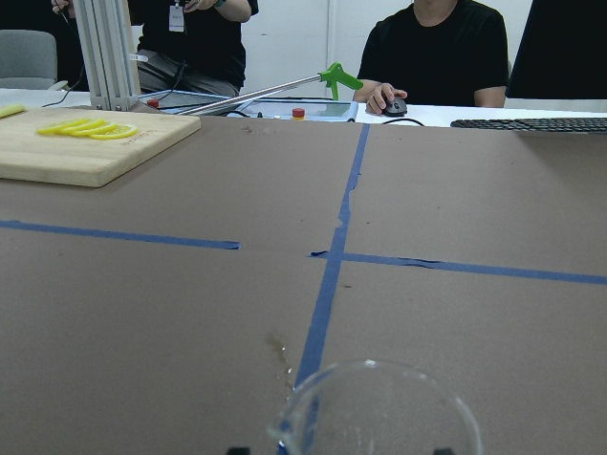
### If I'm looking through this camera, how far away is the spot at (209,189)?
approx. 43.0 centimeters

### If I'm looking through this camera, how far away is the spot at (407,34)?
approx. 142.1 centimeters

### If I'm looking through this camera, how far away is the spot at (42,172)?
approx. 43.3 centimeters

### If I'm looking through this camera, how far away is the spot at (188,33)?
approx. 161.5 centimeters

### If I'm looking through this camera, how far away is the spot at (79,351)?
approx. 22.9 centimeters

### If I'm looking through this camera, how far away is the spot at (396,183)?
approx. 45.1 centimeters

